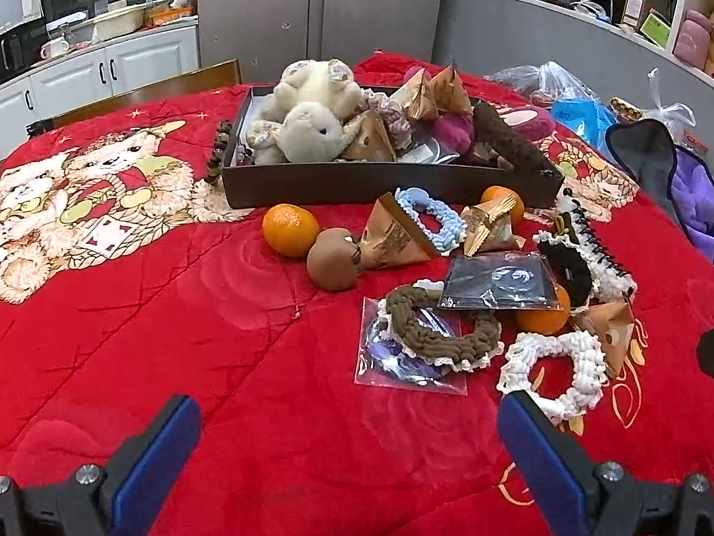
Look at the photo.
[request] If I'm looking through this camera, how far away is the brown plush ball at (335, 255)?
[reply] roughly 21.5 centimeters
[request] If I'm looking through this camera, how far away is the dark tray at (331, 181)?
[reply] roughly 27.6 centimeters
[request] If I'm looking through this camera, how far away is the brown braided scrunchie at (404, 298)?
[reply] roughly 20.6 centimeters
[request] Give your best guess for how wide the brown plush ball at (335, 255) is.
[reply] roughly 3.1 centimeters
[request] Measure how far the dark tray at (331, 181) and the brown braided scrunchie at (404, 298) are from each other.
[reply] roughly 12.3 centimeters
